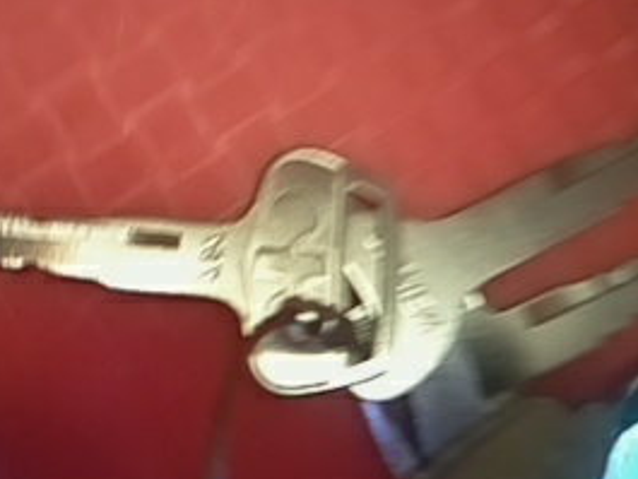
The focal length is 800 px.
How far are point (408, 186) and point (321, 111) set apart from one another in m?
0.014

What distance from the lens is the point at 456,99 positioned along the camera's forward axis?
10.3 centimetres

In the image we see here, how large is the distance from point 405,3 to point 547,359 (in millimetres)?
49

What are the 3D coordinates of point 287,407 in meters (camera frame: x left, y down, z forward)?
(0.004, 0.020, 0.098)

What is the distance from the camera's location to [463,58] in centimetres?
10.4

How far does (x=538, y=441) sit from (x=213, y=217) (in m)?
0.048

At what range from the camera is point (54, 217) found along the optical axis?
0.094 metres

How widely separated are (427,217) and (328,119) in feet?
0.057

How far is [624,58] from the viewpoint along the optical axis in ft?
0.353

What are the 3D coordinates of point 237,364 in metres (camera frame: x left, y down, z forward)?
(0.010, 0.015, 0.097)

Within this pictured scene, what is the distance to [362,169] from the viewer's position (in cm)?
10.0

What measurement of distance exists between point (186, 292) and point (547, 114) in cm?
5.2

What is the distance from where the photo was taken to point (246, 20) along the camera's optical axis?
0.325 feet

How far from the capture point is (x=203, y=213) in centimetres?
9.7

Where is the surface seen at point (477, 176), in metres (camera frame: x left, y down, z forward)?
(-0.020, -0.008, 0.103)

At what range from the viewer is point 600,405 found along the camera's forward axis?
103 mm

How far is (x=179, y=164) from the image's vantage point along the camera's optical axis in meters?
0.097

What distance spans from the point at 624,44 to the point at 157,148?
0.064m
